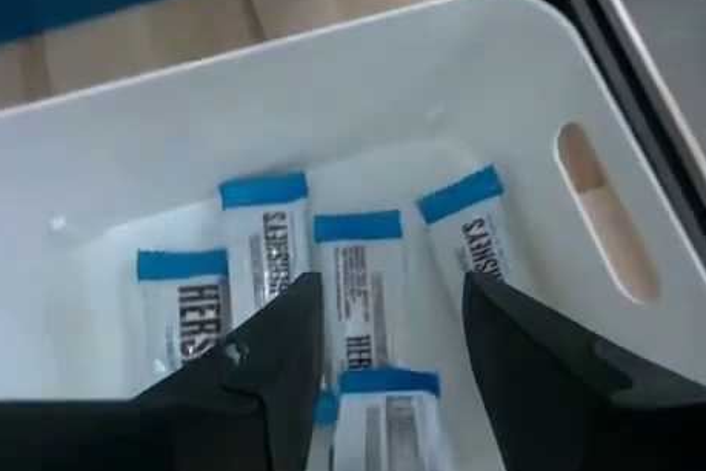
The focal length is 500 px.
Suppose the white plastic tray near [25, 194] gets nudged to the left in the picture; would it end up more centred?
no

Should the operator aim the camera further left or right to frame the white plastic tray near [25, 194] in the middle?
left

